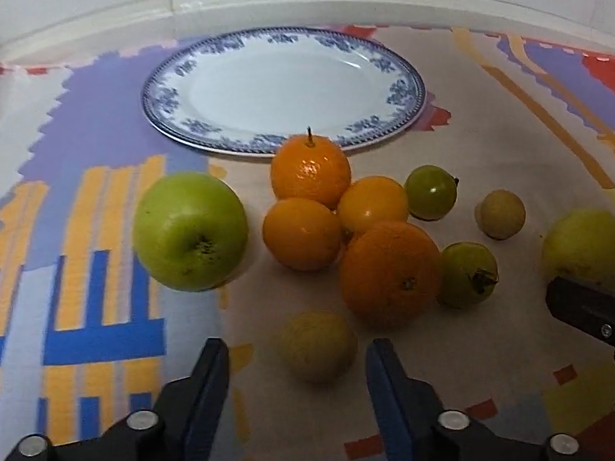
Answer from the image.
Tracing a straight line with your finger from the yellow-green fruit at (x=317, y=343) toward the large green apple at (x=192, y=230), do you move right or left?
left
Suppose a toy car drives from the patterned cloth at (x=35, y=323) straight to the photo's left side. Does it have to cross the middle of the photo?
no
